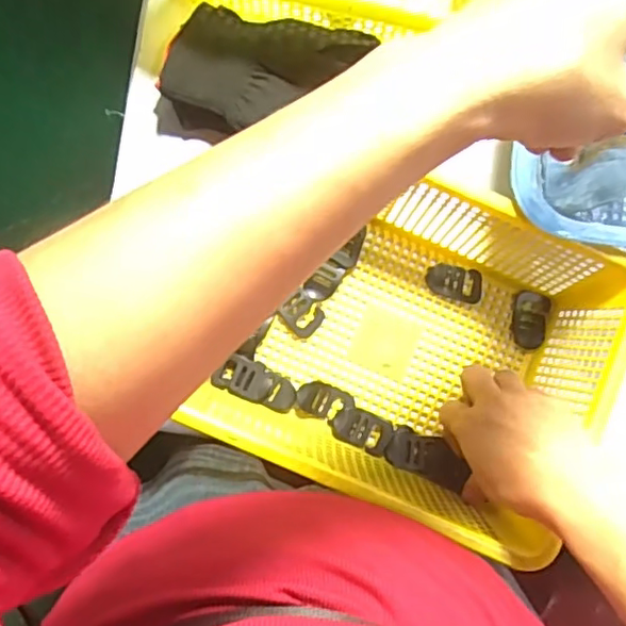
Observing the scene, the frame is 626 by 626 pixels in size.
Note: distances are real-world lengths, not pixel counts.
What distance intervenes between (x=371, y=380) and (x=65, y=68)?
127.4 centimetres

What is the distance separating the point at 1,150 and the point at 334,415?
1.266 metres

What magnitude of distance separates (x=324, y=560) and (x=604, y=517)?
0.139 metres

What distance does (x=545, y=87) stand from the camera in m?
0.194

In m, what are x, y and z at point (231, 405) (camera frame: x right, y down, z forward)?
(-0.062, 0.070, 0.487)

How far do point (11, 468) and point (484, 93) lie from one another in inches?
6.40

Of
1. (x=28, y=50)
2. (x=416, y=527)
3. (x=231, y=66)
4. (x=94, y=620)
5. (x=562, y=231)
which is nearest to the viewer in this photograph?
(x=94, y=620)

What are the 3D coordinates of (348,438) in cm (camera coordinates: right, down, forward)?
(2.6, 9.1, 46.3)

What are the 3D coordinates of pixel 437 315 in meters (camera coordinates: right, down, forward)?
(0.093, 0.002, 0.482)

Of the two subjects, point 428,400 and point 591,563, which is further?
point 428,400

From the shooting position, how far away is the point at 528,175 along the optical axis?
0.397 metres

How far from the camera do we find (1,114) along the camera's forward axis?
1400 mm

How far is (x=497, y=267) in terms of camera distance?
0.474 metres

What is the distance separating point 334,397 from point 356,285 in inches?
3.35

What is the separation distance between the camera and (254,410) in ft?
1.597

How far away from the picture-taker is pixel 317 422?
1.549 ft

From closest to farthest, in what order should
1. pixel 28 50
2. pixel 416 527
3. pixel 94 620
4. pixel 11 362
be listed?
1. pixel 11 362
2. pixel 94 620
3. pixel 416 527
4. pixel 28 50

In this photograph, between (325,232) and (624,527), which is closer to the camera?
(325,232)

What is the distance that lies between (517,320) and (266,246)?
14.02 inches

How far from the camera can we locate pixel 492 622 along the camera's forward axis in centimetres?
30.5

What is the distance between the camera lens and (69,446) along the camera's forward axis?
15.6cm

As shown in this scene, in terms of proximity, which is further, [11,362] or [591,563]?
[591,563]

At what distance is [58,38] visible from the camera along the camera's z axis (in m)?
1.404
